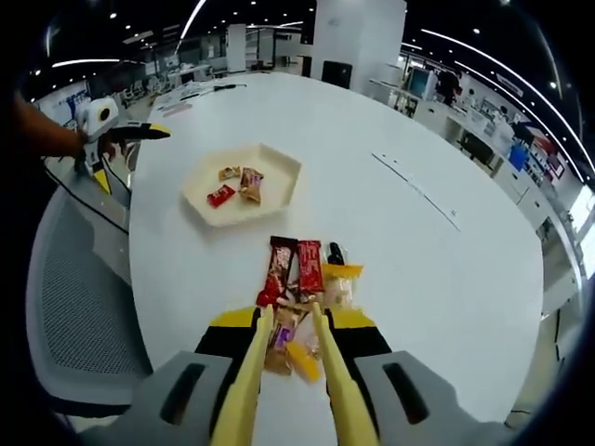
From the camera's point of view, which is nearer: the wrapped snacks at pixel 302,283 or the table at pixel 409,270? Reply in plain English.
That's the wrapped snacks.
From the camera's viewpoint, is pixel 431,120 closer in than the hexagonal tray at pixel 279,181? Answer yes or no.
No.
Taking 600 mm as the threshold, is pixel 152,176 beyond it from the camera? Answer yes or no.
No.
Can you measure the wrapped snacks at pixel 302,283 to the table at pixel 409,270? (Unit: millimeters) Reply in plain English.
My estimate is 170 mm.
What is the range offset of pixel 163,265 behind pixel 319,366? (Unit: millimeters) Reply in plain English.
Something like 74 mm.
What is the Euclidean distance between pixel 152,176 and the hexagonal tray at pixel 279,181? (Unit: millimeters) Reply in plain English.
Roughly 315 mm.
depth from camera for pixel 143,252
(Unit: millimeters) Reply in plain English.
Somewhere near 246 mm.
